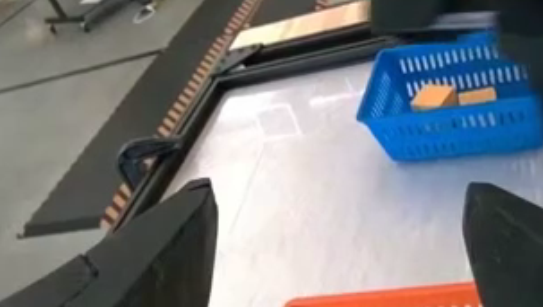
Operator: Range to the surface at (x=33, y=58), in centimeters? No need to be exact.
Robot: 442 cm
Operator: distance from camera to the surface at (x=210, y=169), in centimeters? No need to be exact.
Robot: 61 cm
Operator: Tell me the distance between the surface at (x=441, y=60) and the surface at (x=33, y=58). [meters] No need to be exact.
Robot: 4.41 m
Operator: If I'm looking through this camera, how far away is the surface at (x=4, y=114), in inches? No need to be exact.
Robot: 145 in
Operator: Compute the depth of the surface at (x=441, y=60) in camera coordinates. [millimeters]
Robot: 528 mm
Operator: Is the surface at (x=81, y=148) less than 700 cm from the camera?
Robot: Yes
